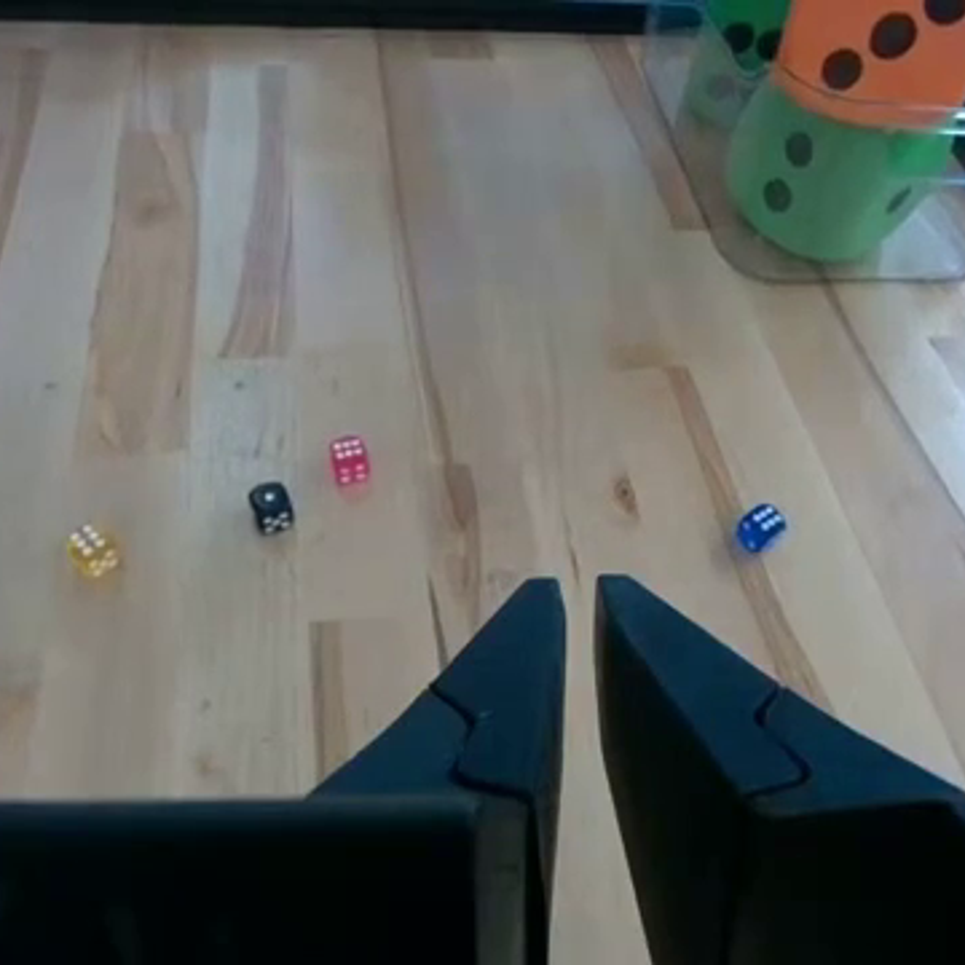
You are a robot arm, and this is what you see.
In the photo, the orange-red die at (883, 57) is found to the right of the gripper.
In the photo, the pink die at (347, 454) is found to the left of the gripper.
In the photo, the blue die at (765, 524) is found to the right of the gripper.
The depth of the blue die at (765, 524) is 341 millimetres.
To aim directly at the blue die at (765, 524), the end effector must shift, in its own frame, down.
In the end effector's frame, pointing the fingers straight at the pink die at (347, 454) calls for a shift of 76 millimetres left and 56 millimetres down.
